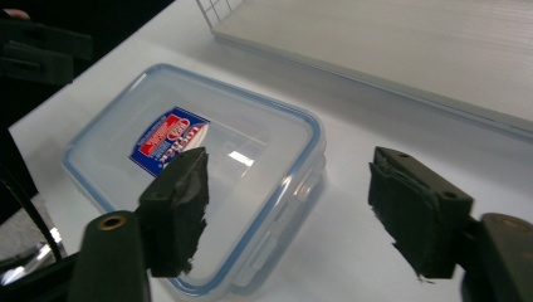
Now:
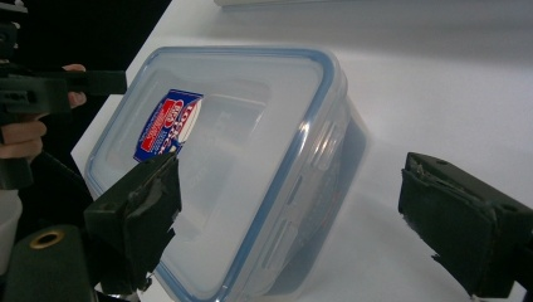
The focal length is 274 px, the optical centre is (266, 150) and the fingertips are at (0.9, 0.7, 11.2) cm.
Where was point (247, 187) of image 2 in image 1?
[244, 204]
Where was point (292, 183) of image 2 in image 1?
[280, 206]
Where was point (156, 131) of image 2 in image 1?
[158, 140]
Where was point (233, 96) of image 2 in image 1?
[238, 130]
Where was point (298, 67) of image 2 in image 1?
[294, 123]
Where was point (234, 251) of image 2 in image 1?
[229, 250]
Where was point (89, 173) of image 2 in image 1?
[66, 160]
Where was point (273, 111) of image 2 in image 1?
[271, 151]
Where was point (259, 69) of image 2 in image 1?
[263, 115]
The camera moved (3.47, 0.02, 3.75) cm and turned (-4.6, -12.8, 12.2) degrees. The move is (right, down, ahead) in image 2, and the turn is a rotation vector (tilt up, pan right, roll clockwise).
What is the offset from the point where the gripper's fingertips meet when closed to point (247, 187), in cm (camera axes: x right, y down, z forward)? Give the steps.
Match in image 1: (244, 204)
Lens distortion: small
With the camera's turn undone = (244, 204) rotated by (4.6, 12.8, -12.2) degrees = (315, 179)
Parallax in x = 315 - 247 = 68 px
Pixels from centre = 315 - 266 = 49 px
Depth = (focal length * move right - pixels from centre * move ahead) / parallax = (274 * 3.47 - 49 * 3.75) / 68 = (950.78 - 183.75) / 68 = 767.03 / 68 = 11.3 cm
Right of the camera = (x - centre x) * depth / focal length = (247 - 266) * 11.3 / 274 = -0.8 cm
Down from the camera = (y - centre y) * depth / focal length = (187 - 150) * 11.3 / 274 = 1.5 cm
Offset = (right, down, depth) - fingertips = (-0.8, 1.5, 11.3) - (0.9, 0.7, 11.2) = (-1.7, 0.8, 0.1) cm
Between the fingers? yes
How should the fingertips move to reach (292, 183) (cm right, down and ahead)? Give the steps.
Match in image 1: (280, 206)
Lens distortion: small
With the camera's turn undone = (280, 206) rotated by (4.6, 12.8, -12.2) degrees = (352, 174)
Parallax in x = 352 - 292 = 60 px
Pixels from centre = 352 - 266 = 86 px
Depth = (focal length * move right - pixels from centre * move ahead) / parallax = (274 * 3.47 - 86 * 3.75) / 60 = (950.78 - 322.5) / 60 = 628.28 / 60 = 10.5 cm
Right of the camera = (x - centre x) * depth / focal length = (292 - 266) * 10.5 / 274 = 1.0 cm
Down from the camera = (y - centre y) * depth / focal length = (183 - 150) * 10.5 / 274 = 1.3 cm
Offset = (right, down, depth) - fingertips = (1.0, 1.3, 10.5) - (0.9, 0.7, 11.2) = (0.1, 0.6, -0.7) cm
Between the fingers? yes
